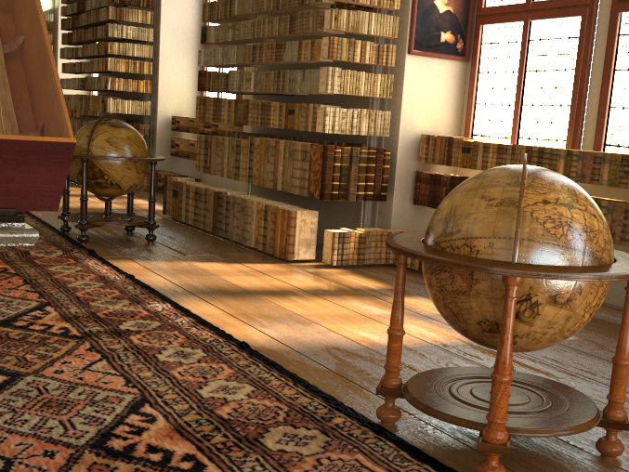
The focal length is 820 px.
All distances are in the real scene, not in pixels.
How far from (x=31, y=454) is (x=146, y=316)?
2570mm

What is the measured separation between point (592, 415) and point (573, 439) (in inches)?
15.3

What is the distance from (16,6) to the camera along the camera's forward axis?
234cm

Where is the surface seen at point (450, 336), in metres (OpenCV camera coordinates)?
(1.02, 0.76, 6.17)

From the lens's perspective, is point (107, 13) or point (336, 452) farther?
point (107, 13)

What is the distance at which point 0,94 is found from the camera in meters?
2.10

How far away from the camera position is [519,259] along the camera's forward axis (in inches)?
140

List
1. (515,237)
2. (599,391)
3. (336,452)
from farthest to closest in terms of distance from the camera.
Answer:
(599,391) → (336,452) → (515,237)

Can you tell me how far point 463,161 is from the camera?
8.73 m

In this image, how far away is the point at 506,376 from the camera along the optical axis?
3.49 m

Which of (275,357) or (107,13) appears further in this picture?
(107,13)

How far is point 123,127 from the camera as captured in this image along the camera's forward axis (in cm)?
947

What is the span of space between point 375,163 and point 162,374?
4917mm

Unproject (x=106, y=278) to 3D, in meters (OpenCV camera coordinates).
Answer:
(-1.84, 0.38, 7.32)

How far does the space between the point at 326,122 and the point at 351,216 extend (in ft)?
5.12

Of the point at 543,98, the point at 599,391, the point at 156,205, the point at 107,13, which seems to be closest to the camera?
the point at 599,391

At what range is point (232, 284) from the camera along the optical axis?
24.7 ft

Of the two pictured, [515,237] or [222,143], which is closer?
[515,237]

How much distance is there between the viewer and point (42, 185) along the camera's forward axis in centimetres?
217

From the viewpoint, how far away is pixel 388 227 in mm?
9469

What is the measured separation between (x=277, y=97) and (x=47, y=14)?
13075mm

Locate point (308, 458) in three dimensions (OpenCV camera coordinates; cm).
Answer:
(-3, 100, 368)

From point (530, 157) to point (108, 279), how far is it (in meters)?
4.09
